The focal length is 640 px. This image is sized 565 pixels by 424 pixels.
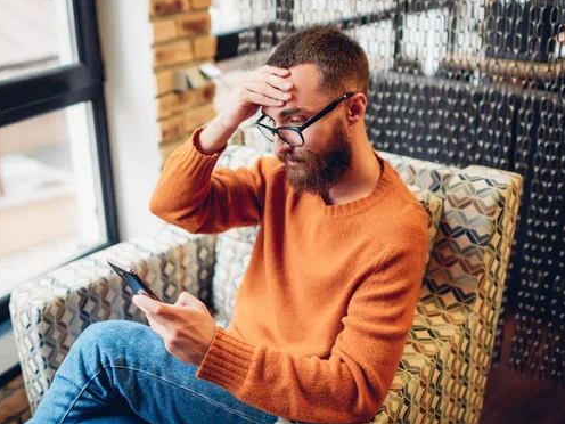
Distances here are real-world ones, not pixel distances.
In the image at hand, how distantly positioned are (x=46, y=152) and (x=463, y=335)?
1.39 metres

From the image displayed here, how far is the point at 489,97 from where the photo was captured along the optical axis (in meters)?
2.04

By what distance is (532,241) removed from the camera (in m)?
2.02

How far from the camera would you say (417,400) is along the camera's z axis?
4.48 feet

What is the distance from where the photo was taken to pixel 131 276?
123 cm

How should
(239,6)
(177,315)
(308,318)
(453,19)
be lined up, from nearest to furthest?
1. (177,315)
2. (308,318)
3. (453,19)
4. (239,6)

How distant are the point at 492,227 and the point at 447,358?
318mm

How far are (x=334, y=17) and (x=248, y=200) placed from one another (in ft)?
3.21

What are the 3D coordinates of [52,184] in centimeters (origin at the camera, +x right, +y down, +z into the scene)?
(-78, -9, 216)

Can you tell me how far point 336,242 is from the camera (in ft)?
4.47

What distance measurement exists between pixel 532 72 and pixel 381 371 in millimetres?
1110

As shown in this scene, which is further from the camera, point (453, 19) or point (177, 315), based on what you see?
point (453, 19)

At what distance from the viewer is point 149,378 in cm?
135

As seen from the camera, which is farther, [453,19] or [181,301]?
[453,19]

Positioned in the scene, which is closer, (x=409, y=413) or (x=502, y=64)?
(x=409, y=413)

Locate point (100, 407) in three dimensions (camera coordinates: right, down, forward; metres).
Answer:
(-0.40, 0.43, 1.39)

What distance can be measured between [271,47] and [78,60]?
68 centimetres

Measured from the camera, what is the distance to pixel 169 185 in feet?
4.82

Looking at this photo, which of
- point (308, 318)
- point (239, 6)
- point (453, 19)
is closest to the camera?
point (308, 318)

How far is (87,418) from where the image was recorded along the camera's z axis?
1389 millimetres

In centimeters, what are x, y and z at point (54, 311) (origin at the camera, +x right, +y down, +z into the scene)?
(-55, 24, 153)

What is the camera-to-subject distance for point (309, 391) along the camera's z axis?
1.18 meters

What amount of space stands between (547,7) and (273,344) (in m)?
1.25
